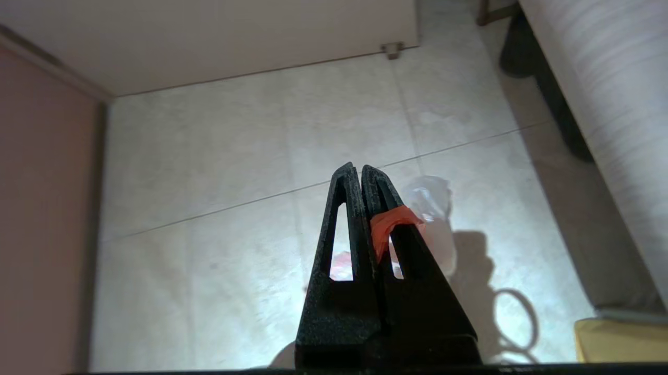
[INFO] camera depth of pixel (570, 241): 61.8 centimeters
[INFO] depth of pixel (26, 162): 82.4 centimeters
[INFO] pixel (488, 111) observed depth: 73.2 centimeters
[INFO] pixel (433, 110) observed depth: 76.9 centimeters
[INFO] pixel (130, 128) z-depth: 102.4 centimeters
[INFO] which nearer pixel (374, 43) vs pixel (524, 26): pixel (524, 26)
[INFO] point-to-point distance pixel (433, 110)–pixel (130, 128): 89.2 centimeters
